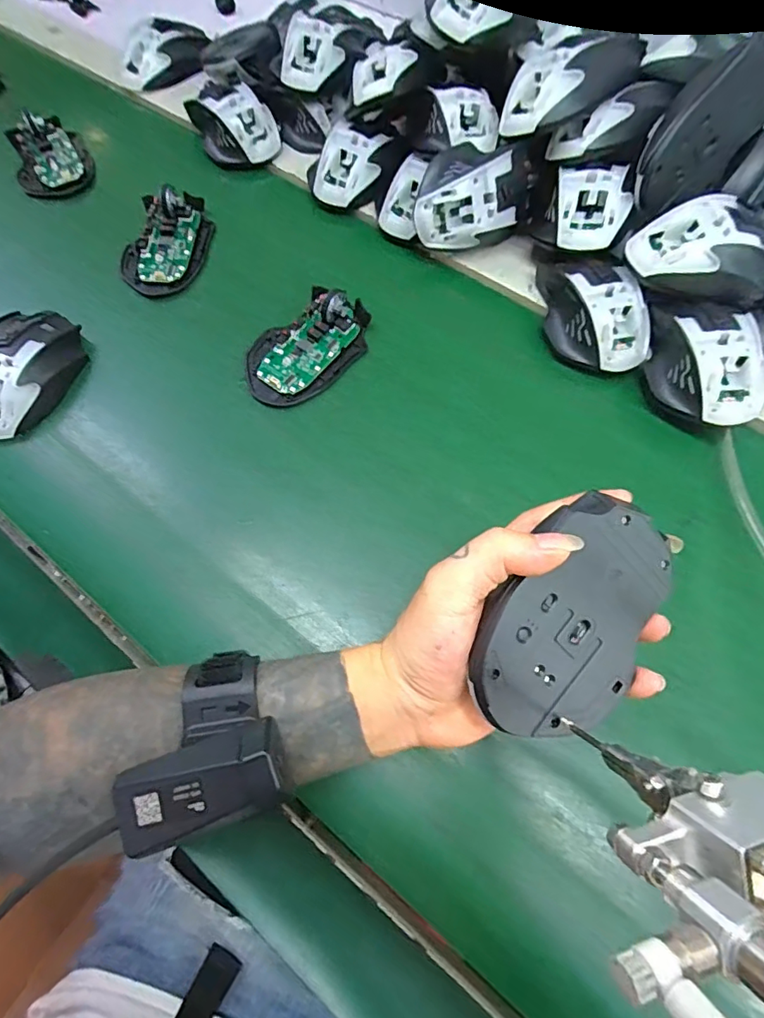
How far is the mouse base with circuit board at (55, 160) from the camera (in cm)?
50.8
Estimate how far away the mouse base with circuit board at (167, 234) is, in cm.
45.7
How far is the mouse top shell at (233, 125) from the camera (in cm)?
50.4
